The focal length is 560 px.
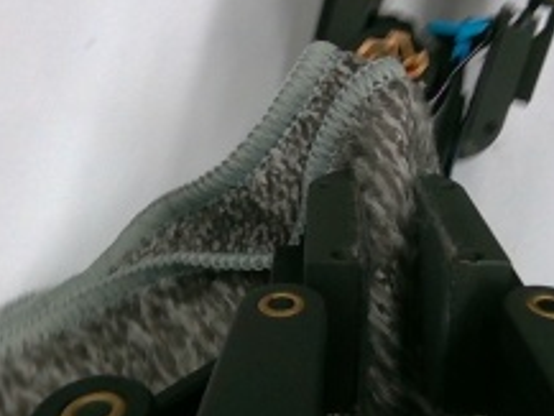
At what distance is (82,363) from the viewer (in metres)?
0.149

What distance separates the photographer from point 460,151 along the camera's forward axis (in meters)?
0.143

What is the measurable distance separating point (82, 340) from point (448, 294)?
0.111m

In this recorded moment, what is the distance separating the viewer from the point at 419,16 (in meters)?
0.201

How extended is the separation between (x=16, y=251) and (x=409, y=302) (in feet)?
0.474

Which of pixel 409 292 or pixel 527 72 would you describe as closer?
pixel 409 292

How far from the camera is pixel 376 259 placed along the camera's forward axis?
9.4 cm

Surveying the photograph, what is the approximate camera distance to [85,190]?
194mm

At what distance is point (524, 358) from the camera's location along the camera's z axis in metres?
0.064

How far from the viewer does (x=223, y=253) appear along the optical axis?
0.137 meters

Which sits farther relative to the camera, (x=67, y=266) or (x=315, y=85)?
(x=67, y=266)

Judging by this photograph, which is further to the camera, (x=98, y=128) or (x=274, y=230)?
(x=98, y=128)

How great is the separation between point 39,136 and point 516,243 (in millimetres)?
167

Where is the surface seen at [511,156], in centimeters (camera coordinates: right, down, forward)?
(8.2, -1.8, 18.6)

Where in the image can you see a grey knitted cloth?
(213, 284)

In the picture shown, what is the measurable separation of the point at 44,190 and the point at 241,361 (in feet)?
0.500

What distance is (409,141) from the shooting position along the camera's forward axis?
10.9cm

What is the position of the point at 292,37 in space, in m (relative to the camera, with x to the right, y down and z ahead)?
(0.006, -0.064, 0.203)
